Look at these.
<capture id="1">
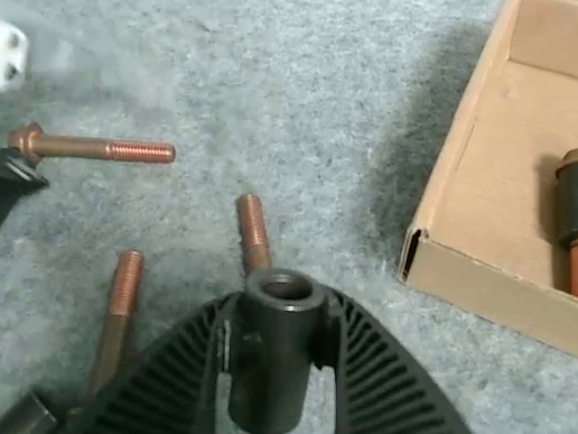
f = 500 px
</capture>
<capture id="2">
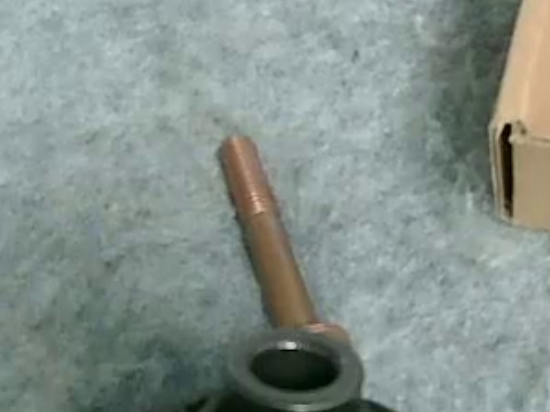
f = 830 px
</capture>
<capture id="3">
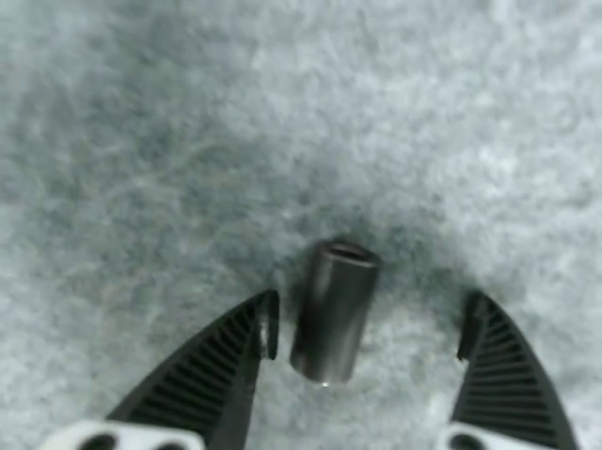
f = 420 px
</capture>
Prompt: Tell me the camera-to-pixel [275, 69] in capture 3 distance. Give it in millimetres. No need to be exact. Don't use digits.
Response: One hundred seventeen millimetres.

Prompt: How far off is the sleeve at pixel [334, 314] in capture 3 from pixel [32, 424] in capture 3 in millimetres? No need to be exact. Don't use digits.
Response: One hundred twenty-six millimetres.

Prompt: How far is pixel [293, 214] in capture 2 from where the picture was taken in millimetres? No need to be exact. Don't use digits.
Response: Two hundred sixteen millimetres.

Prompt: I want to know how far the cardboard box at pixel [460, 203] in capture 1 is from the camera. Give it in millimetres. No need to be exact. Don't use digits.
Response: Two hundred twenty-one millimetres.

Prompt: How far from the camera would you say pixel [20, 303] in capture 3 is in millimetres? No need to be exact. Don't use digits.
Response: One hundred forty-two millimetres.

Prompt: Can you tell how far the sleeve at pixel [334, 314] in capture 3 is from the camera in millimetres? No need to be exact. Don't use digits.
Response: One hundred twenty millimetres.

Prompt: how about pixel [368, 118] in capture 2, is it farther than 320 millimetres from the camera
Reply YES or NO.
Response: NO.

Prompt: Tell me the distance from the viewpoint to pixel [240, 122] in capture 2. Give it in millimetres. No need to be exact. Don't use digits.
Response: Two hundred thirty-seven millimetres.

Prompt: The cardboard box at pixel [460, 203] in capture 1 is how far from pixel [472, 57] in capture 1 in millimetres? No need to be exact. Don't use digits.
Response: One hundred three millimetres.

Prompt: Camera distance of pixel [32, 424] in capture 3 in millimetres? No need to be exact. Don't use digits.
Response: One hundred fifty-six millimetres.

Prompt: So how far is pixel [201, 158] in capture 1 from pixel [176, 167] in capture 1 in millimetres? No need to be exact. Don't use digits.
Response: Twelve millimetres.

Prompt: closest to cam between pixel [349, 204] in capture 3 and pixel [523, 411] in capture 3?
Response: Pixel [523, 411] in capture 3.

